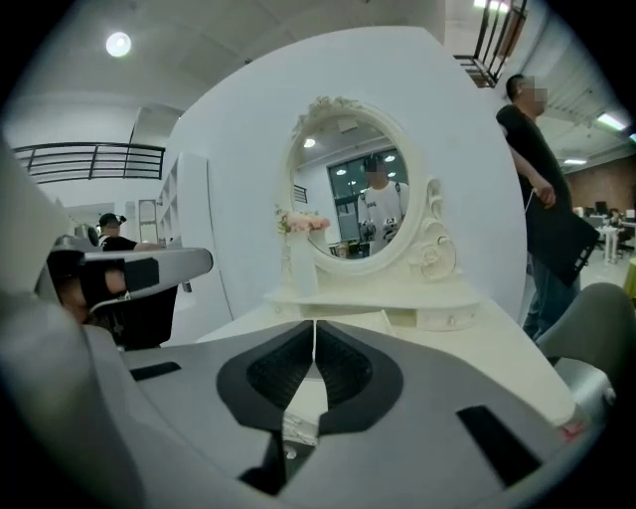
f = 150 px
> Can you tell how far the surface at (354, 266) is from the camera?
51.2 centimetres
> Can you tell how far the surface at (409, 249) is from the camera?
41.4 centimetres
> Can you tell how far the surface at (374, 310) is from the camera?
40.8 centimetres
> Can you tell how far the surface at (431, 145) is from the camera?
33.9 centimetres
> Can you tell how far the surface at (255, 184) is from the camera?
70.4 centimetres
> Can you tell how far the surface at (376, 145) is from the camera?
44.6 centimetres
